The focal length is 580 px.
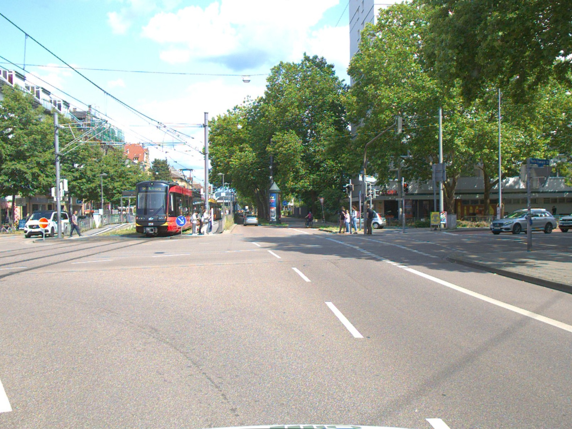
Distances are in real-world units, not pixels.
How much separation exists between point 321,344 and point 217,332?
5.04 ft

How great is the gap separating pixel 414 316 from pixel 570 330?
2167mm

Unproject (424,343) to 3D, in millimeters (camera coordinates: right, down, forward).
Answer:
(1705, 1515, 7118)

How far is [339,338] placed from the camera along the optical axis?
749 cm

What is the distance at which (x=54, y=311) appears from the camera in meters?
9.29

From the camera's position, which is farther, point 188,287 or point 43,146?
point 43,146

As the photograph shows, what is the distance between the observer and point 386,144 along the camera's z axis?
53.4 m

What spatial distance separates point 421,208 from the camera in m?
71.6

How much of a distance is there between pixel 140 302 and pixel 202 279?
11.4 feet

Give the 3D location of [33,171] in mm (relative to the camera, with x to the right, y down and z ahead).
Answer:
(-23689, -3819, 54181)

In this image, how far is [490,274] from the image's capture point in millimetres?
15021

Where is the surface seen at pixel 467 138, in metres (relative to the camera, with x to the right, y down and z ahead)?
(15.08, -6.00, 47.83)

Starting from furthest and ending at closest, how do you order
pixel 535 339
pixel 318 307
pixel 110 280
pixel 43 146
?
1. pixel 43 146
2. pixel 110 280
3. pixel 318 307
4. pixel 535 339

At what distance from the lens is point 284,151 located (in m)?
74.5

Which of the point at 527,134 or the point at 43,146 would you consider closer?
the point at 527,134

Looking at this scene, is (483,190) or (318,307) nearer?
(318,307)

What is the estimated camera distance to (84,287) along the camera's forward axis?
12.1 meters

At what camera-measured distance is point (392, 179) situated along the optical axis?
62.2m

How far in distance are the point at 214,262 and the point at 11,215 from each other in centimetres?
5869

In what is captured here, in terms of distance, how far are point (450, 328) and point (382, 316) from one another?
1.26 metres

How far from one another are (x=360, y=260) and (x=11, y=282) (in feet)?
33.9

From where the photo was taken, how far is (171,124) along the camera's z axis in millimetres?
38537

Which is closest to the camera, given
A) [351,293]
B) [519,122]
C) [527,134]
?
[351,293]
